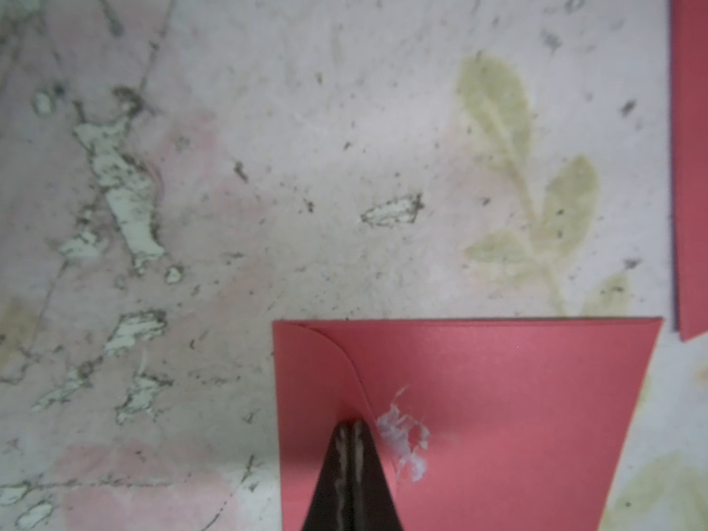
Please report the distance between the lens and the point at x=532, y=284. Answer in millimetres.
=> 85 mm
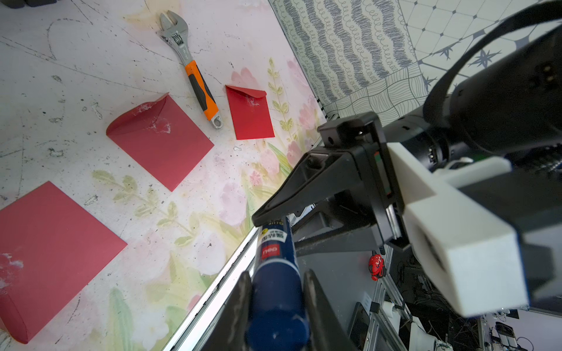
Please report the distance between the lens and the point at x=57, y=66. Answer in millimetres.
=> 245 mm
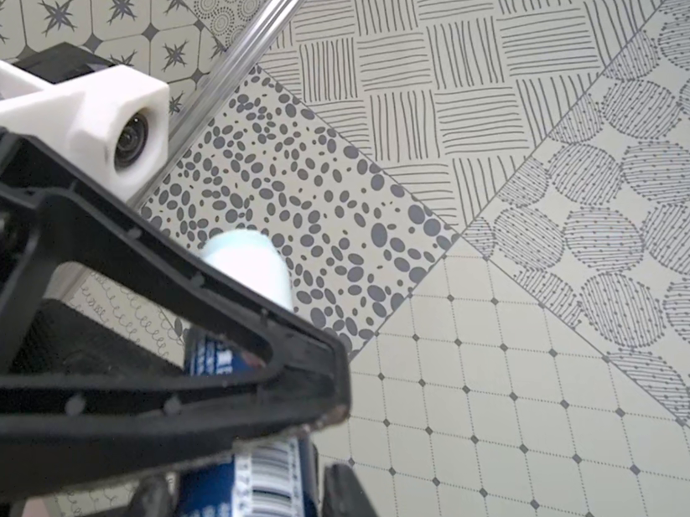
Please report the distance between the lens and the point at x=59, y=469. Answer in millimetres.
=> 77 mm
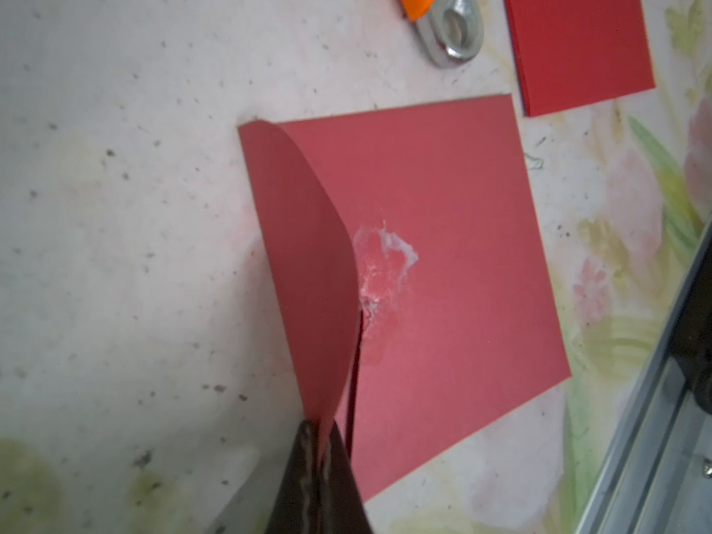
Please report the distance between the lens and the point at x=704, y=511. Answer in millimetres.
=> 223 mm
